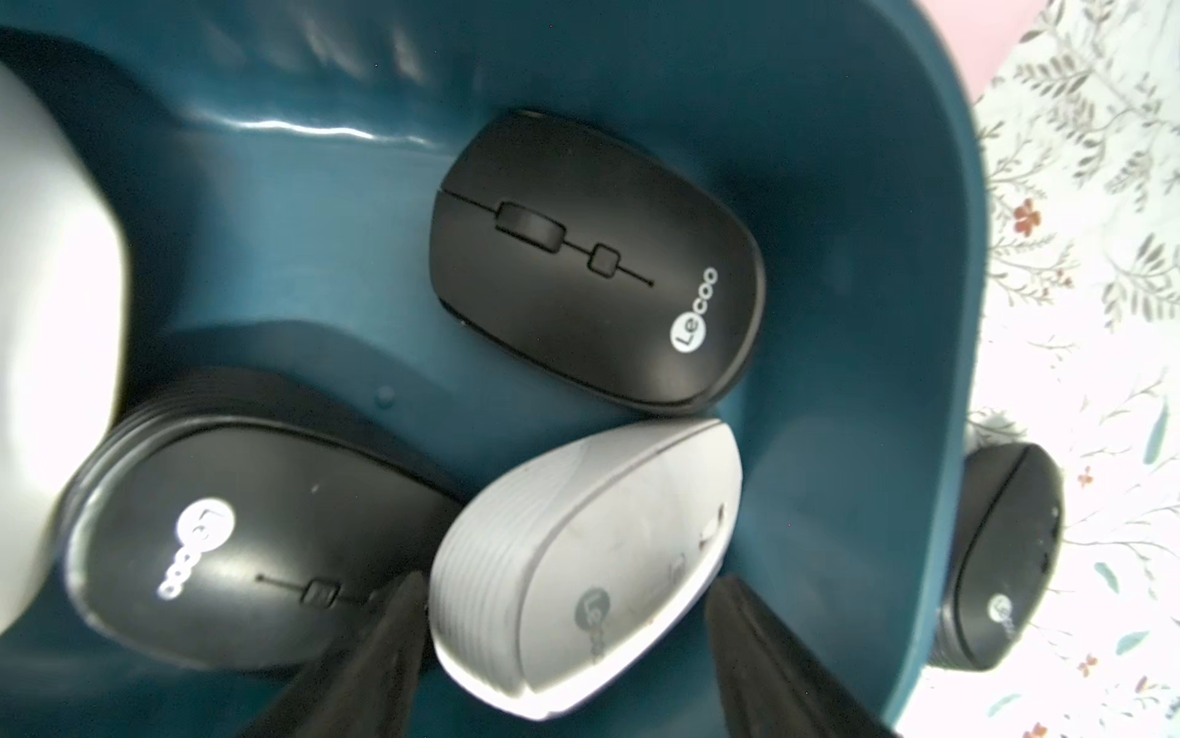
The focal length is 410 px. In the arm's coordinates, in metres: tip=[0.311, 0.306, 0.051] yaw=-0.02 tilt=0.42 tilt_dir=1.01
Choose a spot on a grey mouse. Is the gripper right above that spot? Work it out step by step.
Grey mouse: pixel (587, 575)
Going straight down, the gripper lands at: (574, 597)
Offset right in the image ≈ 0.002 m
Offset up in the image ≈ 0.009 m
Image right, in the arm's axes = (cos(yaw), sin(yaw)) = (cos(-0.02), sin(-0.02)) = (1.000, -0.020)
Image up, in the arm's axes = (-sin(yaw), cos(yaw)) = (0.020, 1.000)
Move = offset right × image right + offset up × image up = 0.002 × (1.000, -0.020) + 0.009 × (0.020, 1.000) = (0.002, 0.009) m
Target = tip + move = (0.311, 0.306) + (0.002, 0.009) = (0.313, 0.315) m
Length of the move = √(0.002² + 0.009²) = 0.009 m
Lined up (within 0.02 m)? 0.009 < 0.02, so yes
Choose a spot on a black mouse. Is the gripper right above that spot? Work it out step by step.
Black mouse: pixel (255, 543)
Going straight down, the gripper lands at: (574, 597)
Offset right in the image ≈ -0.066 m
Offset up in the image ≈ 0.016 m
Image right, in the arm's axes = (cos(yaw), sin(yaw)) = (cos(-0.02), sin(-0.02)) = (1.000, -0.020)
Image up, in the arm's axes = (-sin(yaw), cos(yaw)) = (0.020, 1.000)
Move = offset right × image right + offset up × image up = -0.066 × (1.000, -0.020) + 0.016 × (0.020, 1.000) = (-0.066, 0.017) m
Target = tip + move = (0.311, 0.306) + (-0.066, 0.017) = (0.245, 0.323) m
Length of the move = √((-0.066)² + 0.017²) = 0.068 m
Lined up (within 0.02 m)? 0.068 ≥ 0.02, so no
